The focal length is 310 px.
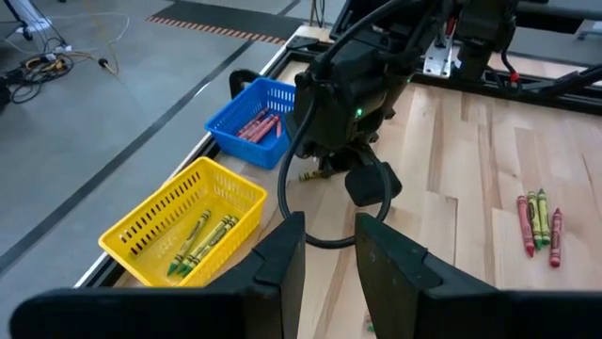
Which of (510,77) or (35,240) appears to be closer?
(510,77)

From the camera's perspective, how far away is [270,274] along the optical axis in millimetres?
63

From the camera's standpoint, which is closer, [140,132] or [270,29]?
[140,132]

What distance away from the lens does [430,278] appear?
0.062 meters

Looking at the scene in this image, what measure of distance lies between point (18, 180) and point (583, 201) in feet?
7.189

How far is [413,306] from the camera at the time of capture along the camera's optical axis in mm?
63

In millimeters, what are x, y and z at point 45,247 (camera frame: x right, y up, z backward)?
(-1115, -323, -1302)

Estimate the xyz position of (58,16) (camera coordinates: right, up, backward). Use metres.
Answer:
(-2.411, 1.533, -2.971)

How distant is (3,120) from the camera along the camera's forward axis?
190.7 cm

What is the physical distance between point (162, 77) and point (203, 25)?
894 millimetres

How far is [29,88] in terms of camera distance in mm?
2136

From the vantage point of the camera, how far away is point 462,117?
539mm

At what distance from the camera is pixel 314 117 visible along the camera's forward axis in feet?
0.880

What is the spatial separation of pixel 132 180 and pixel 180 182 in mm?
1386

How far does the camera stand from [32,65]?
2.296 m

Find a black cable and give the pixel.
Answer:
(325,243)

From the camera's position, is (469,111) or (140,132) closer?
(469,111)

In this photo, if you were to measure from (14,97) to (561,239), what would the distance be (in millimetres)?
2925
